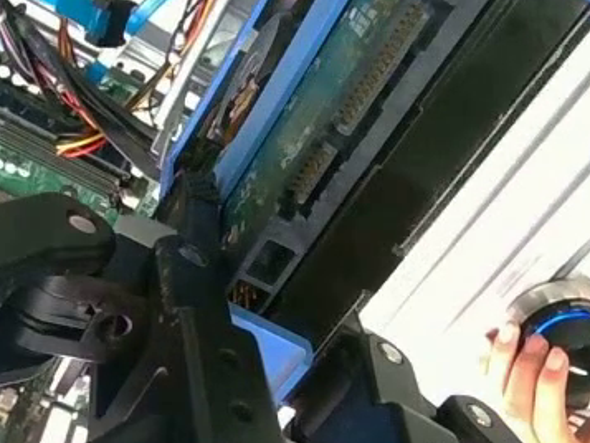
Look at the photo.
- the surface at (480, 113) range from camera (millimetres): 109
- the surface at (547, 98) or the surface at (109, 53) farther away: surface at (547, 98)
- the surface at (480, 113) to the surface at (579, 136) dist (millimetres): 351
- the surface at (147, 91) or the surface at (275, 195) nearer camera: surface at (275, 195)
